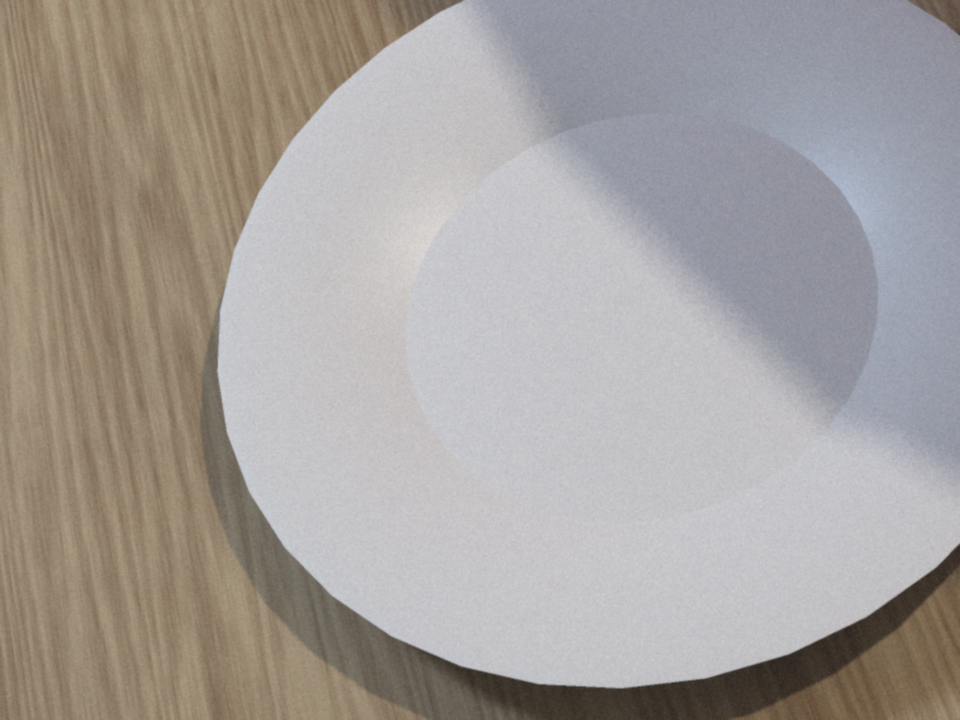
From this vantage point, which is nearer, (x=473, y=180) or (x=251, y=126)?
(x=473, y=180)

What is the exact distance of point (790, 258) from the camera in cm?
38.8

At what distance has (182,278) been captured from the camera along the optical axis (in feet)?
1.40

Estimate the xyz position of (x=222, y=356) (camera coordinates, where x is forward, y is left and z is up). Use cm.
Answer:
(39.5, 5.5, 0.1)

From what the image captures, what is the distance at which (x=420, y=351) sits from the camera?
1.305ft

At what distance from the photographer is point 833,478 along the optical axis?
1.167ft

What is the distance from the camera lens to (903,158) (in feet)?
1.27

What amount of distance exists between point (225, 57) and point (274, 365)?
10.3 cm

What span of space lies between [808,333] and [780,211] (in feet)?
0.10

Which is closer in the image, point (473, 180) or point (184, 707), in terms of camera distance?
point (184, 707)

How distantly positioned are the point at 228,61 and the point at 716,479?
0.570 feet

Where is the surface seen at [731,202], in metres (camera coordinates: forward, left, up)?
(0.398, -0.054, 0.034)

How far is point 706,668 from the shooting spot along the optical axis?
335 millimetres

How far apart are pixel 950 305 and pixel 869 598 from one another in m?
0.07

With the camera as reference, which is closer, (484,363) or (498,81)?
(484,363)

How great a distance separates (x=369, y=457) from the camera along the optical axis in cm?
38.0

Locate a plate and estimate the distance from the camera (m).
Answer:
(613, 332), 0.389 m

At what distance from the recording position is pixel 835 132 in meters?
0.40
